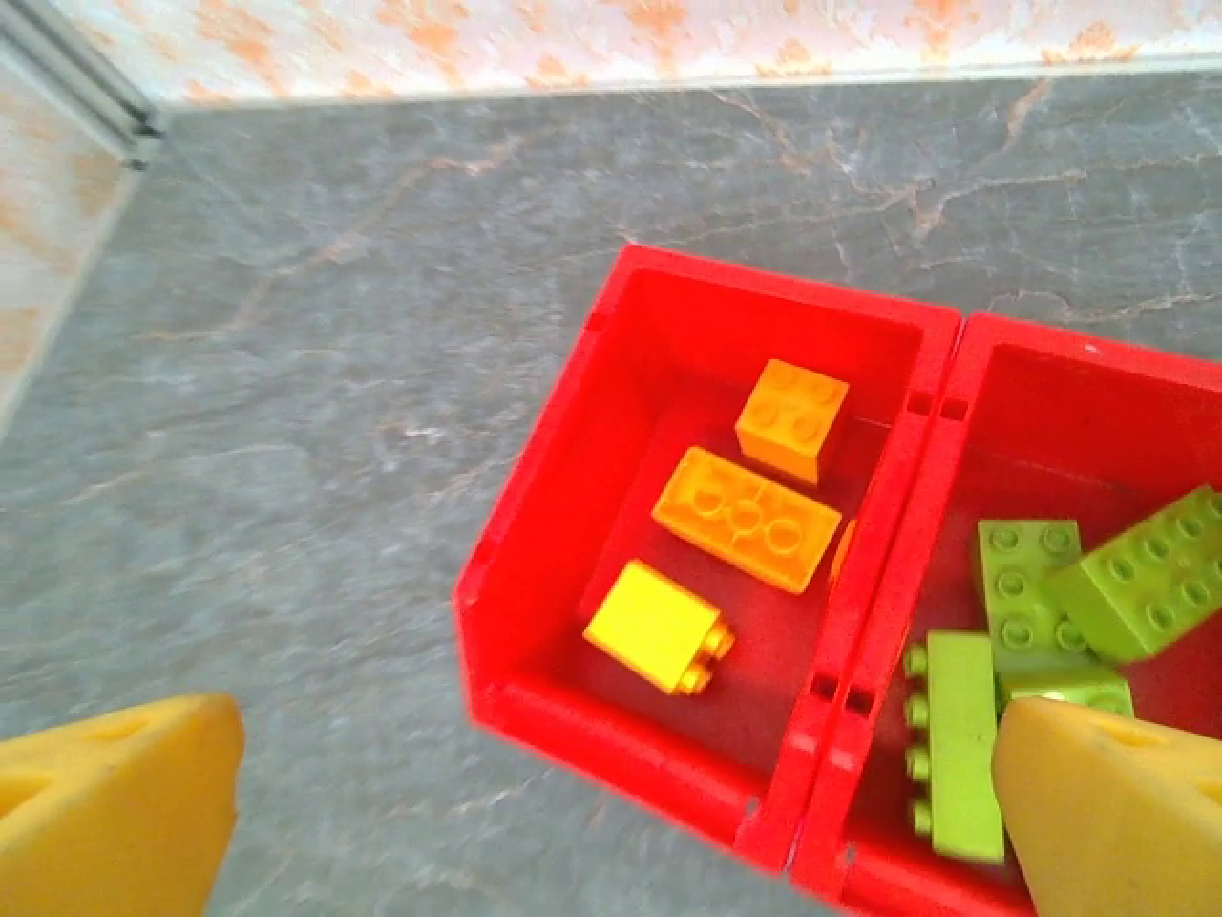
Q1. I'm curious how long the orange lego at 736,514 is.
A1. 63 millimeters.

Q2. Looking at the picture, what's the actual width of the orange lego at 736,514?
A2. 34 millimeters.

Q3. between the lime-green studded brick at 957,707 and the orange lego at 736,514 which is further from camera
A3. The orange lego.

Q4. Please give distance of the lime-green studded brick at 957,707 from the orange lego at 736,514.
A4. 97 millimeters.

